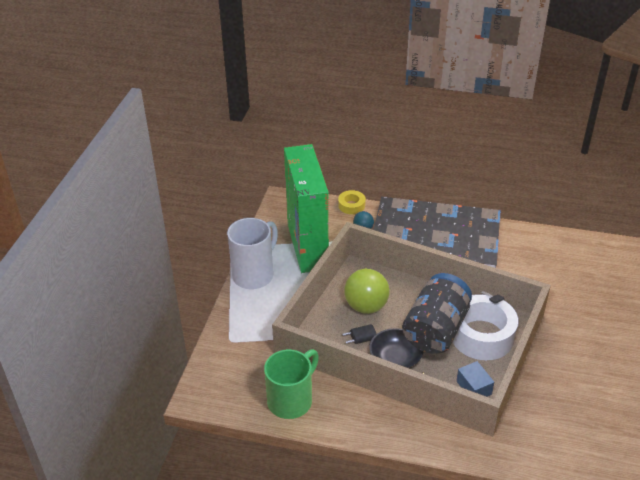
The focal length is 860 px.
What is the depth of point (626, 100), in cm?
351.2
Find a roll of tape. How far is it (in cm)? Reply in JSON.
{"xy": [487, 342], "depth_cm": 146.4}
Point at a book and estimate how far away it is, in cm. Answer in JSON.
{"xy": [442, 227], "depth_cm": 173.3}
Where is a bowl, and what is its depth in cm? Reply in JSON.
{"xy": [395, 348], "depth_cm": 151.2}
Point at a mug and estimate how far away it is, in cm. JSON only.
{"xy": [290, 372], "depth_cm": 144.4}
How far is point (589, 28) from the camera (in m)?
3.971
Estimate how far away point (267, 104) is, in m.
3.611
